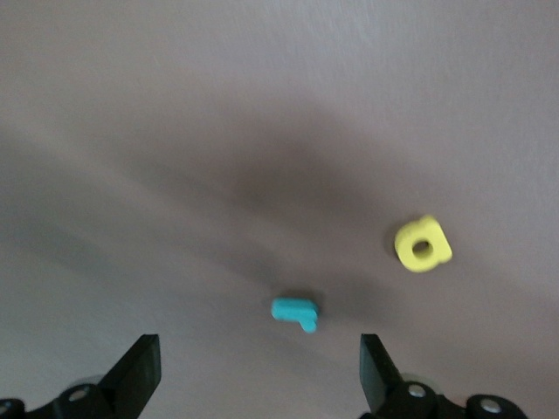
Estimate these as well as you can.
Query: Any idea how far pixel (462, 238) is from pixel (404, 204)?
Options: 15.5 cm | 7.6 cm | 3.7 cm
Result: 3.7 cm
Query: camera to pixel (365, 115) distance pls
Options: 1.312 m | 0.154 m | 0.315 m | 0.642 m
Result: 0.154 m
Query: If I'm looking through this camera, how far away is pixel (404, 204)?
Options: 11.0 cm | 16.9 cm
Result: 16.9 cm
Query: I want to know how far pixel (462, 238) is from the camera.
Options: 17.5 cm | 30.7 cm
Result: 17.5 cm
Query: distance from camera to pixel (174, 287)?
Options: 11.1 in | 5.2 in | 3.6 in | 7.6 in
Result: 7.6 in
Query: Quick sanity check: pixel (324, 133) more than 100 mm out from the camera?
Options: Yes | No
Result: Yes
